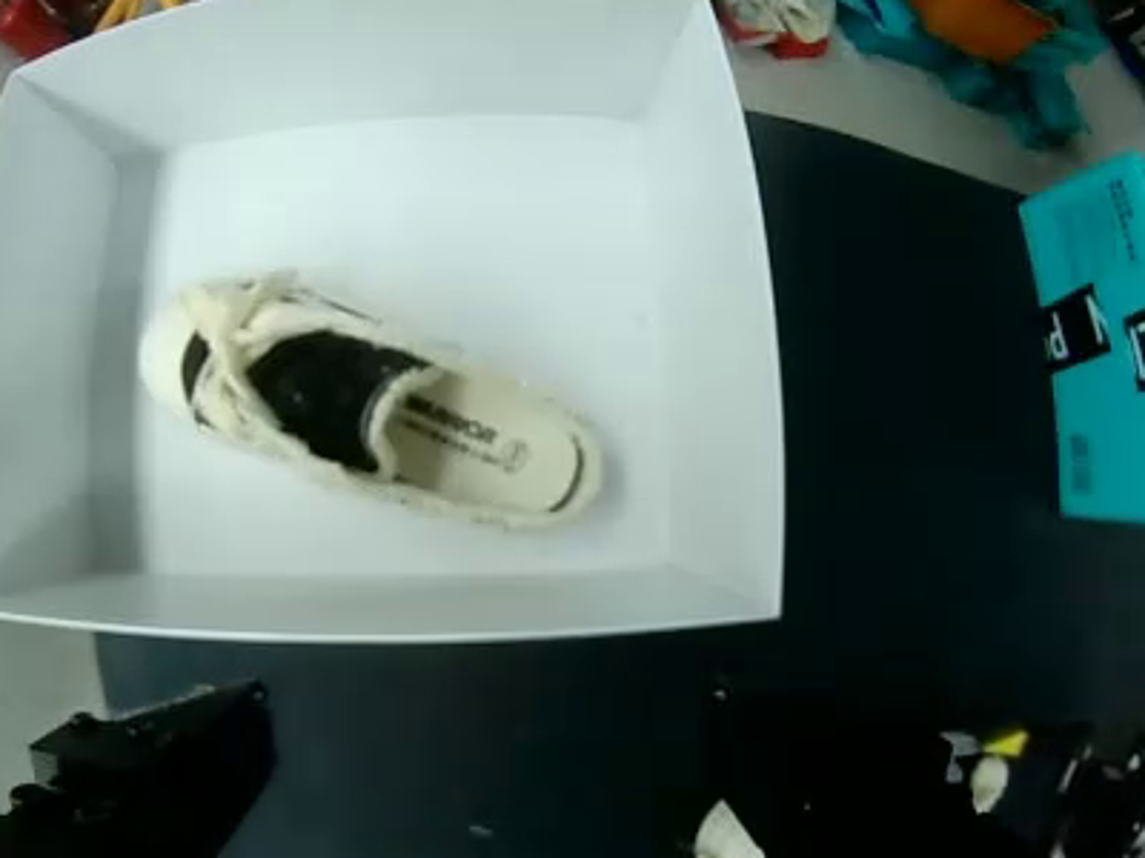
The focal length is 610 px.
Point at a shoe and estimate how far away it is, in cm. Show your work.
Position in the image: (276, 367)
Edge pixels: (338, 484), (405, 339)
Size in the image = √((405 - 338)² + (484 - 339)²) = 160 px
Physical size ≈ 7.5 cm
Depth = focal length × physical size / size in the image = 610 × 7.5 / 160 = 28.6 cm
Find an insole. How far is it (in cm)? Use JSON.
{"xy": [473, 439], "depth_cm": 31.3}
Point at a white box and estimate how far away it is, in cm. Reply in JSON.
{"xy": [490, 153], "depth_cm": 33.9}
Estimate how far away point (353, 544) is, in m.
0.343
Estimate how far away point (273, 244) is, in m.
0.338
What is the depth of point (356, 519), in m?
0.343
